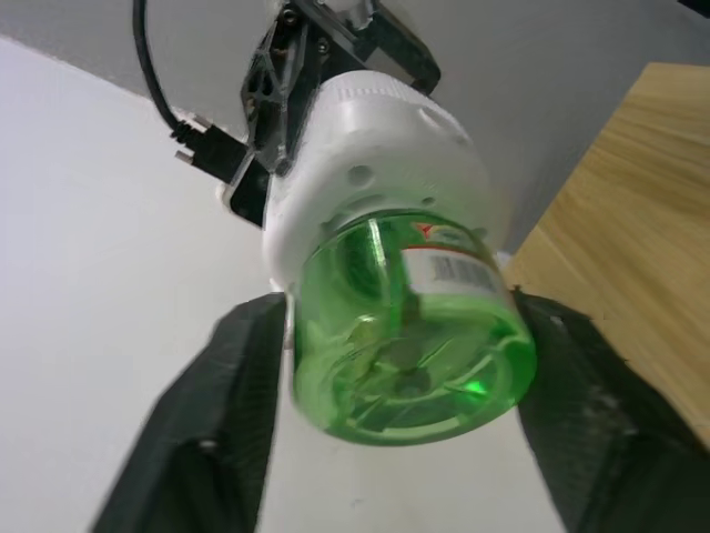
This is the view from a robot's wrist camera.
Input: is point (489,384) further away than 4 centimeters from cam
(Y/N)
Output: Y
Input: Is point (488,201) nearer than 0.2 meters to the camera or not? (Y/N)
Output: Y
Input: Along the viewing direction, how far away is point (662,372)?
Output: Estimated at 30.6 centimeters.
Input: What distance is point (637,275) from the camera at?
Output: Depth: 36.1 centimeters.
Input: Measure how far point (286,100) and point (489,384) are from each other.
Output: It comes to 8.4 centimeters.
